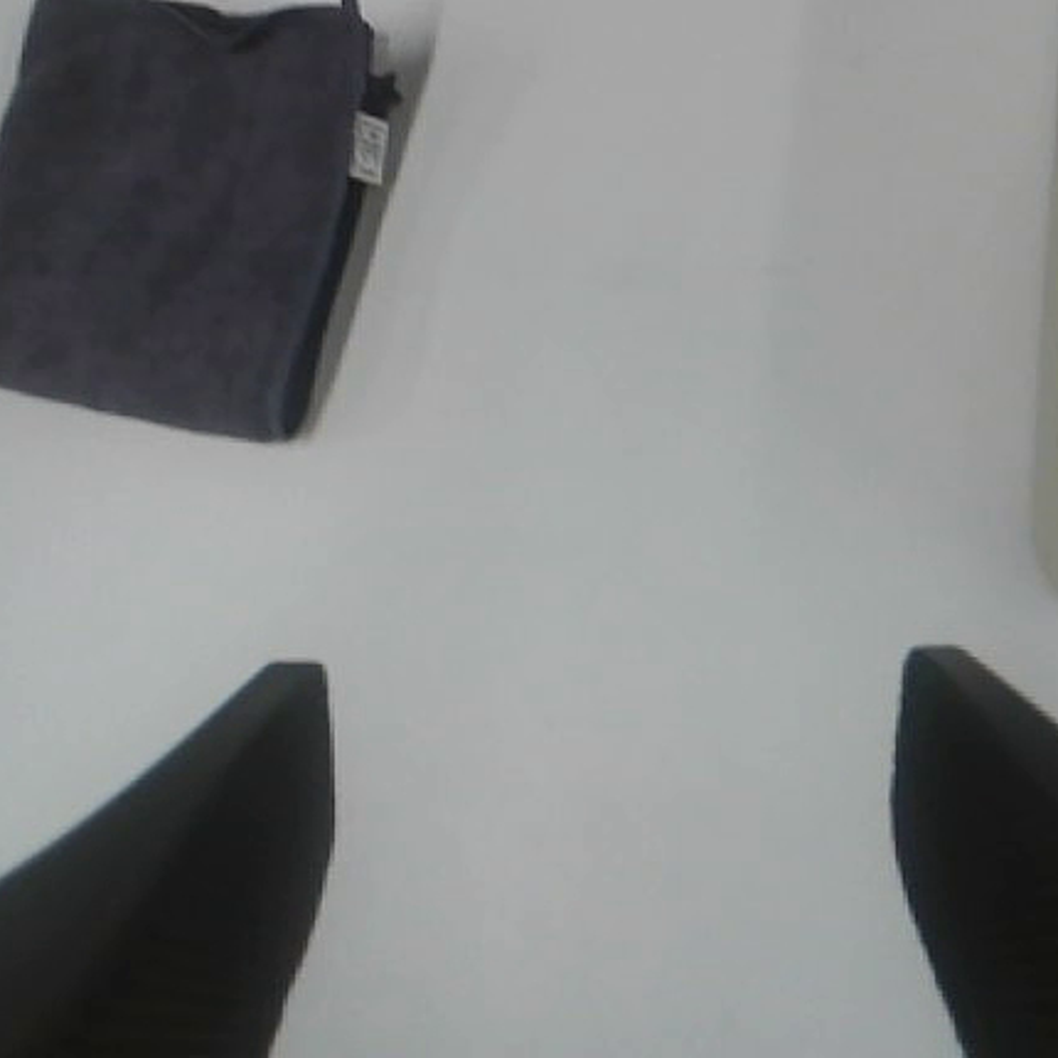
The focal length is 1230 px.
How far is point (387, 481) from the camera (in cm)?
44.6
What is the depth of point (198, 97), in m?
0.482
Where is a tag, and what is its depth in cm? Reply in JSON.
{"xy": [370, 146], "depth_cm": 46.7}
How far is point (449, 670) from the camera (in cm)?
42.3
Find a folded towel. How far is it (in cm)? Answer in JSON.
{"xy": [148, 210], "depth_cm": 47.5}
